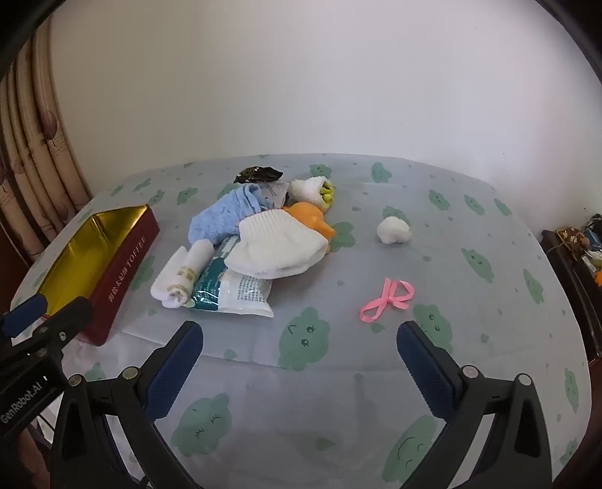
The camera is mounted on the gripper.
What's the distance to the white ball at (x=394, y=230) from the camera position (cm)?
26.3 cm
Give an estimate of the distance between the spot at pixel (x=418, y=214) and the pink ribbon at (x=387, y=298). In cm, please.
17.8 cm
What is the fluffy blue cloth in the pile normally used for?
Drying or wiping things
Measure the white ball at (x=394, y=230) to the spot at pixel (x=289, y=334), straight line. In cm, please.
17.1 cm
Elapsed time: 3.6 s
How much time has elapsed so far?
The elapsed time is 3.6 seconds.
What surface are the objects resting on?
A table with a patterned cloth
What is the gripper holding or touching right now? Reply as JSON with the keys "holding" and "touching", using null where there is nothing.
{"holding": null, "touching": null}
